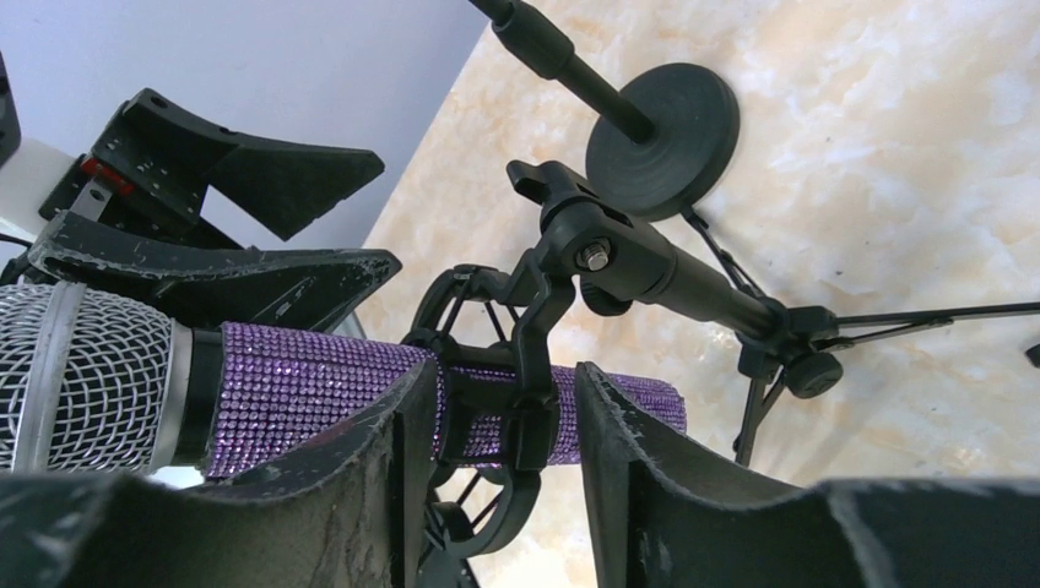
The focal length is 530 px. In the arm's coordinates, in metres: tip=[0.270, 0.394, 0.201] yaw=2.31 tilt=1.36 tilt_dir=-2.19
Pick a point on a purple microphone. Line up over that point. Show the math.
Purple microphone: at (135, 392)
Where the gripper would land: (509, 371)
Gap right in the image ≈ -0.035 m
Gap up in the image ≈ -0.014 m
Image right, in the arm's axes = (cos(yaw), sin(yaw)) = (cos(2.31), sin(2.31)) = (-0.674, 0.739)
Image up, in the arm's axes = (-sin(yaw), cos(yaw)) = (-0.739, -0.674)
Move = gap right · image right + gap up · image up = -0.035 · (-0.674, 0.739) + (-0.014) · (-0.739, -0.674) = (0.034, -0.016) m
Goal = tip + move = (0.270, 0.394) + (0.034, -0.016) = (0.304, 0.378) m
Length of the move = √(0.034² + (-0.016)²) = 0.038 m
Lined up before moving (within 0.02 m)? 0.038 ≥ 0.02, so no
